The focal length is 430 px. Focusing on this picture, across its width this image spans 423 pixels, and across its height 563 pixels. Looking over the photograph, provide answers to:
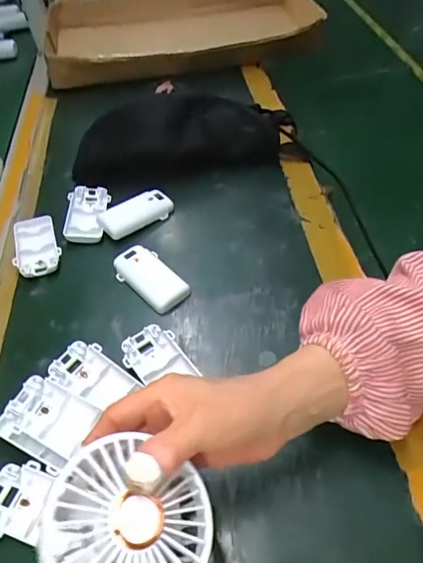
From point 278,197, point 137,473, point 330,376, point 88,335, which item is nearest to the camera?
point 137,473

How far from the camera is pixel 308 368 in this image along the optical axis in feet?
0.910

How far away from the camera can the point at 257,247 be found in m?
0.502

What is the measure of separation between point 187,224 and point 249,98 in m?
0.449

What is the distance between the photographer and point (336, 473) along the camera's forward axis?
13.28 inches

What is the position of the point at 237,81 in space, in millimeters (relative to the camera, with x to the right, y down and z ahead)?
(52, -393, 847)

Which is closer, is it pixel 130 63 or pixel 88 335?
pixel 88 335

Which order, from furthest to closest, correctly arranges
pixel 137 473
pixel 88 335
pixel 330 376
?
1. pixel 88 335
2. pixel 330 376
3. pixel 137 473

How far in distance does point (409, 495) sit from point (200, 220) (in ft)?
1.168

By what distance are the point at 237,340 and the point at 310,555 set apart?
0.185 m

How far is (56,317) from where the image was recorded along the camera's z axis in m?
0.457

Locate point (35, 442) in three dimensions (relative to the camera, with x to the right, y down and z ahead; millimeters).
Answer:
(-142, 130, 347)

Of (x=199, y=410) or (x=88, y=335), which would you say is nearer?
(x=199, y=410)

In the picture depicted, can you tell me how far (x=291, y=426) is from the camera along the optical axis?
0.271 m

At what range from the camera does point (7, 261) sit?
50.0 cm

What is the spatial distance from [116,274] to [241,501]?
271 millimetres

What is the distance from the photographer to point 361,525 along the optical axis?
0.311 metres

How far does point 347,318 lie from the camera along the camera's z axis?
0.292m

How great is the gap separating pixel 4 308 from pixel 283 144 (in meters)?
0.423

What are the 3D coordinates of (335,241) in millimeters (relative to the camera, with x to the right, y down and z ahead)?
(147, -47, 511)

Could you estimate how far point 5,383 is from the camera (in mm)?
406

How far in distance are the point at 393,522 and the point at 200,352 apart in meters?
0.206

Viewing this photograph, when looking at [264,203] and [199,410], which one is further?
[264,203]
